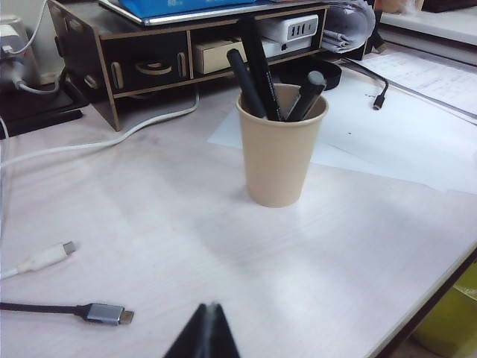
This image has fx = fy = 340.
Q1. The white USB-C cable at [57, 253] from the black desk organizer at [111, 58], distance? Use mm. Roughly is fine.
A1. roughly 216 mm

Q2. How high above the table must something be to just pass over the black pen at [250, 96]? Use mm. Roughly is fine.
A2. It reaches 125 mm.

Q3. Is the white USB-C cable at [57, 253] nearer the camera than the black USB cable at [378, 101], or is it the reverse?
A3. The white USB-C cable is nearer the lens.

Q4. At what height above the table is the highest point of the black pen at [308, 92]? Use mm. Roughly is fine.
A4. Its top is 122 mm up.

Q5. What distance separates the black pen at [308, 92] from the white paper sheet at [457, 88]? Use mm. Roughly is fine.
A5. Close to 428 mm.

